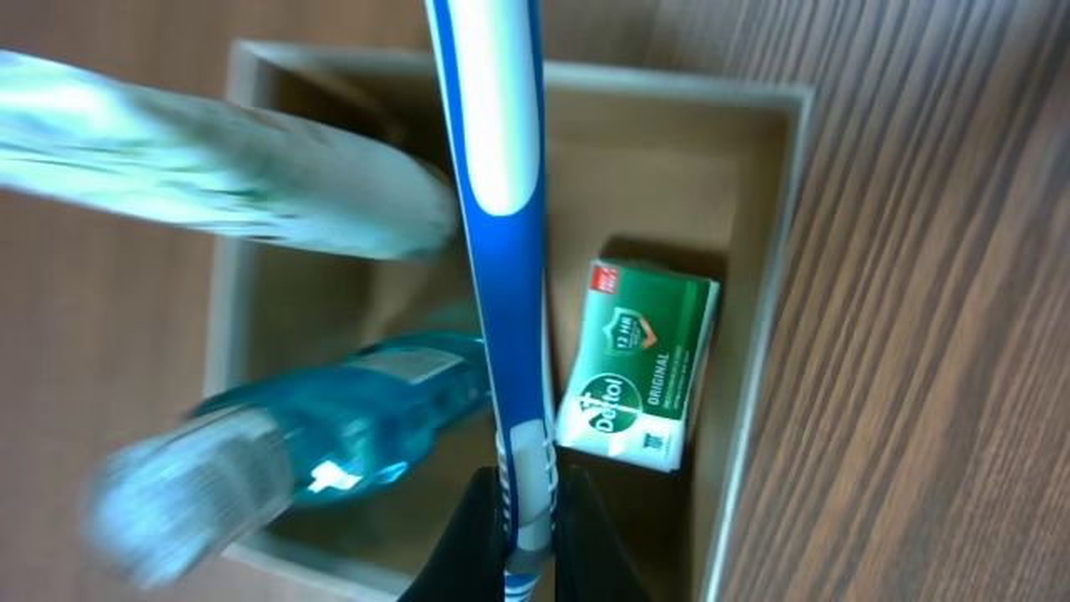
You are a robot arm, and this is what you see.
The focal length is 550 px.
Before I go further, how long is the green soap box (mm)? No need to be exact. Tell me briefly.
85 mm end to end.

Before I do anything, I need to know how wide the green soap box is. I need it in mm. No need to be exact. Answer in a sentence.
My estimate is 51 mm.

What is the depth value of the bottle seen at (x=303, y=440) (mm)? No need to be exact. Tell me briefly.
147 mm.

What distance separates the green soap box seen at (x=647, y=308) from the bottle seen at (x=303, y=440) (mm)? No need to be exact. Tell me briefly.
Best guess: 145 mm.

